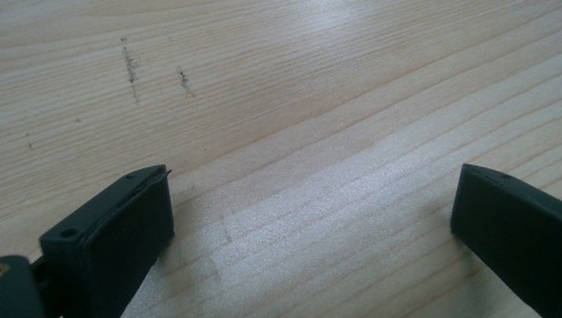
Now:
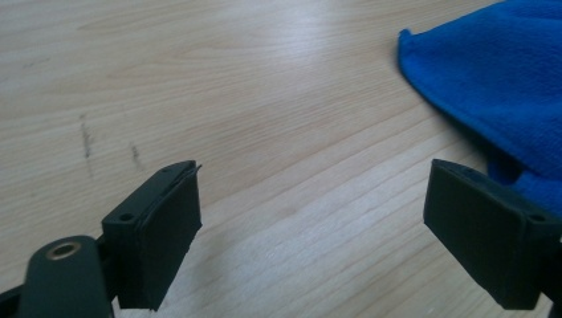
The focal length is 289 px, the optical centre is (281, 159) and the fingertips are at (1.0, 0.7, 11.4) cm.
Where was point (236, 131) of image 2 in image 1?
[296, 56]
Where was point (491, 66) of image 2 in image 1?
out of view
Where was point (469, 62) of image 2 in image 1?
out of view
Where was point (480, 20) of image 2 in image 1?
out of view
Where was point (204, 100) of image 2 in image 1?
[258, 22]
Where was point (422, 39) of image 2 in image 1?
out of view
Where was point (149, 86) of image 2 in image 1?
[194, 8]
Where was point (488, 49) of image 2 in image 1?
out of view
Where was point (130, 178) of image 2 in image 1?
[180, 104]
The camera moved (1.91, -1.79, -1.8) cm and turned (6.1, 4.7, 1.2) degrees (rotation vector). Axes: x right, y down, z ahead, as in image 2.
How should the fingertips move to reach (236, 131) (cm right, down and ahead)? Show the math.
In image 1: (296, 56)
Lens distortion: small
Corrected for the turn = (296, 56) rotated by (-6.1, -4.7, -1.2) degrees = (270, 90)
Parallax in y = 90 − 131 = -41 px
Pixels from centre = 90 − 159 = -69 px
Depth = (focal length × move down − pixels from centre × move ahead) ÷ parallax = (289 × (-1.79) − (-69) × (-1.8)) ÷ (-41) = (-517.31 − 124.2) ÷ (-41) = -641.51 ÷ (-41) = 15.6 cm
Right of the camera = (x − centre x) × depth ÷ focal length = (236 − 281) × 15.6 ÷ 289 = -2.4 cm
Down from the camera = (y − centre y) × depth ÷ focal length = (131 − 159) × 15.6 ÷ 289 = -1.5 cm
Offset = (right, down, depth) − fingertips = (-2.4, -1.5, 15.6) − (1.0, 0.7, 11.4) = (-3.4, -2.2, 4.2) cm
Is that point where the fingertips would close? no
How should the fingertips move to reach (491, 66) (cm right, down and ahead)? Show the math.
In image 1: out of view, so can't triangulate
Estimated depth ≈ 16.4 cm
Right of the camera ≈ 12.1 cm
Down from the camera ≈ -5.3 cm
Offset = (right, down, depth) − fingertips = (12.1, -5.3, 16.4) − (1.0, 0.7, 11.4) = (11.1, -6.0, 5.0) cm
Is that point where the fingertips would close? no
